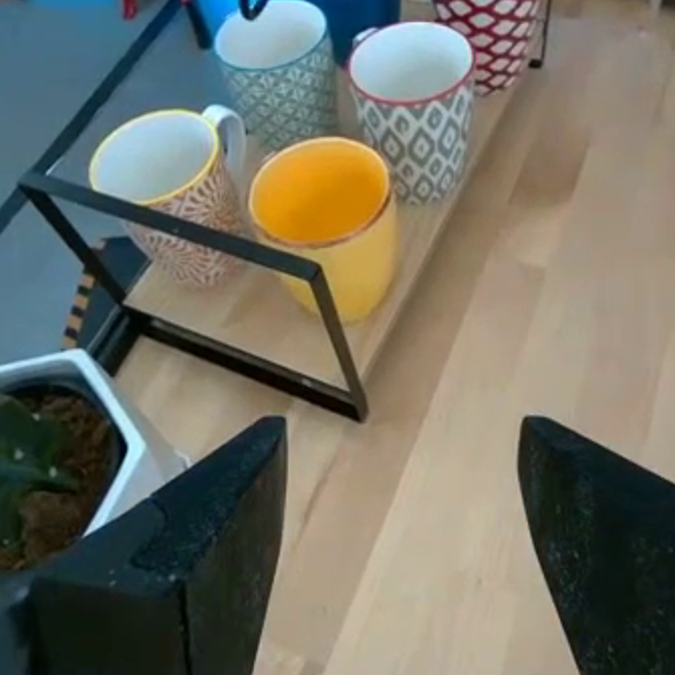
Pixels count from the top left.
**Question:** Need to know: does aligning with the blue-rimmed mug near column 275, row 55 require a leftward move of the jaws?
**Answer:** yes

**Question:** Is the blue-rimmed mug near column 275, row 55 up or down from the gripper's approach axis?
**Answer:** Go up.

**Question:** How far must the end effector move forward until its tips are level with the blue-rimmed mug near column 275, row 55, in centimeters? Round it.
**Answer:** Around 42 centimeters to go.

